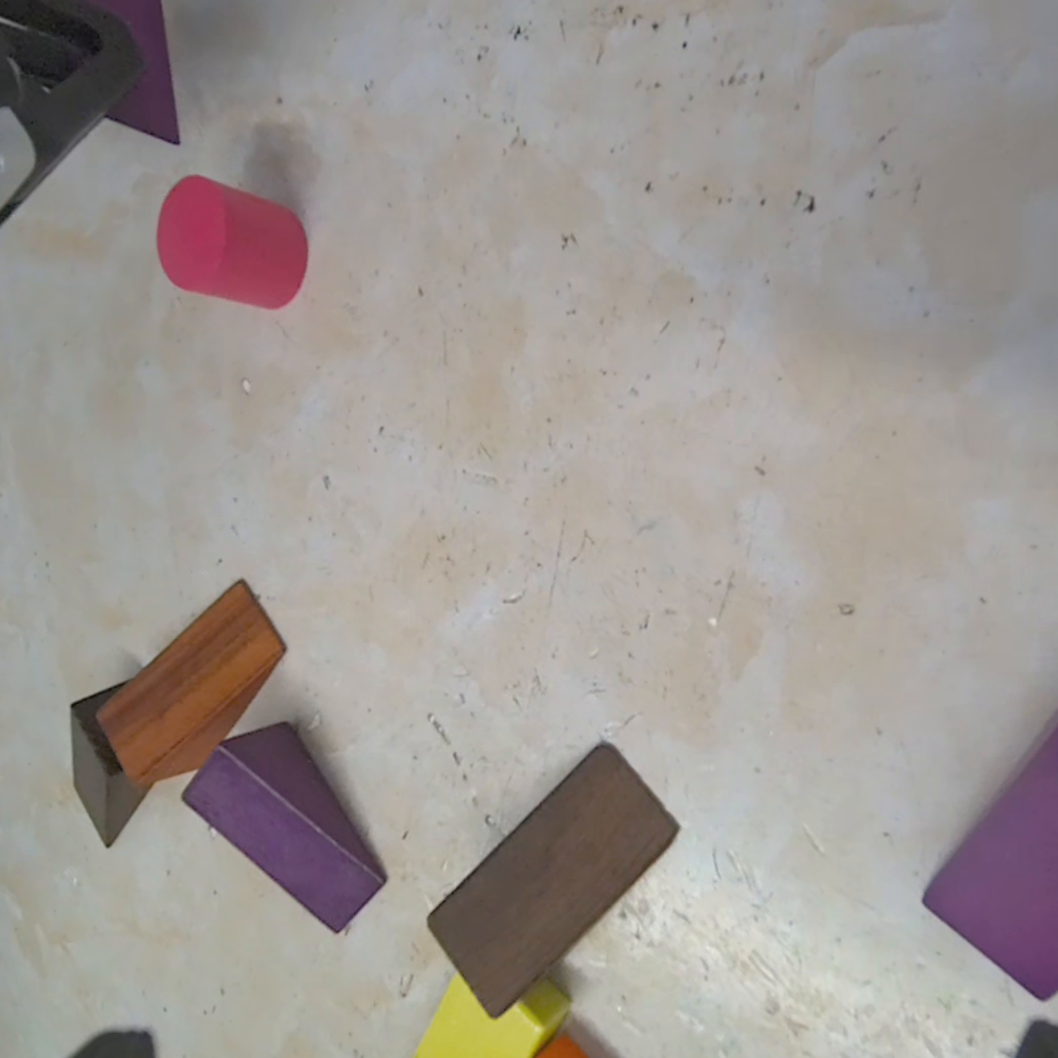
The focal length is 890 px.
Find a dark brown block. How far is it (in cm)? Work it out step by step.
Pixel: (560, 870)
Edge pixels: (459, 972), (644, 785)
Apparent size = √((644 - 459)² + (972 - 785)²) = 263 px
Actual size ≈ 6.4 cm
Depth = focal length × actual size / apparent size = 890 × 6.4 / 263 = 21.7 cm
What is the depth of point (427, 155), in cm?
24.9
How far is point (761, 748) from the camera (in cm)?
20.9
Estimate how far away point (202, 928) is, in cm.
31.7
